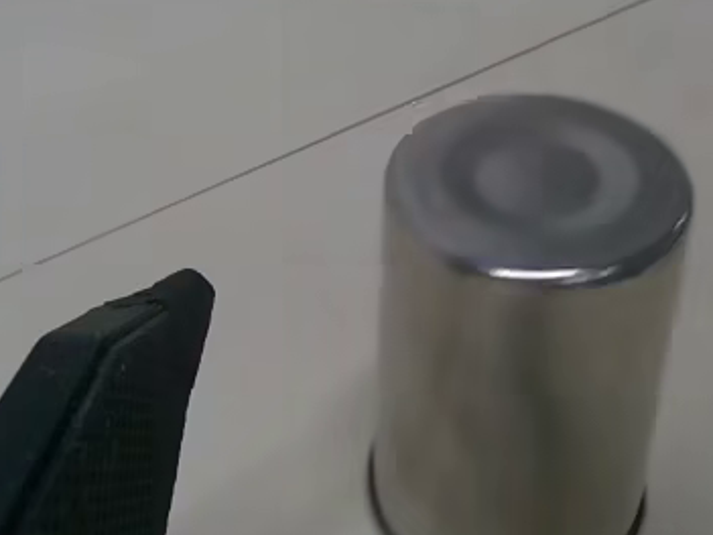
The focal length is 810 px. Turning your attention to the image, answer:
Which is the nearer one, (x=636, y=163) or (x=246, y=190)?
(x=636, y=163)

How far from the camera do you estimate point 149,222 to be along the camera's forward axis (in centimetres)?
24.1

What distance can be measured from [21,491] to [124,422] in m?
0.015

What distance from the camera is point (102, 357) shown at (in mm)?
76

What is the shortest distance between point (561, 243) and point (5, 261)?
0.177m

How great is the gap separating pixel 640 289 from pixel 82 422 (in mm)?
80

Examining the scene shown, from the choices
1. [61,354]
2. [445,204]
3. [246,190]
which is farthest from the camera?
[246,190]

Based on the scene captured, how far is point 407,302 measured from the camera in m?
0.123

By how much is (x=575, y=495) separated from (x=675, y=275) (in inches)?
1.69

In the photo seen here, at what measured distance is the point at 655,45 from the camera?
0.982 ft

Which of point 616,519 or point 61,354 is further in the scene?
point 616,519

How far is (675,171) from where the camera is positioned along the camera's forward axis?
0.405ft

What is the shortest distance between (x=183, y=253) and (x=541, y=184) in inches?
5.25

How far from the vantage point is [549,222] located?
0.379 feet

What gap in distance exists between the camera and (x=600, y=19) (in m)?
0.319

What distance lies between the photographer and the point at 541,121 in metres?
0.133

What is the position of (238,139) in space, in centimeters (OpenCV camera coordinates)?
(-3.9, -4.3, 27.0)

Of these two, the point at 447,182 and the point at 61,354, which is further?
the point at 447,182

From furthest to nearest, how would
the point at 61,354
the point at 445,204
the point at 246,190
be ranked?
the point at 246,190 → the point at 445,204 → the point at 61,354

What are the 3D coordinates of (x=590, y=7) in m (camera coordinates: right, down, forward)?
(0.098, -0.109, 0.326)

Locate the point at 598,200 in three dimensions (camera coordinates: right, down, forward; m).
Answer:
(0.037, -0.010, 0.119)

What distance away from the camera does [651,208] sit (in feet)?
0.384
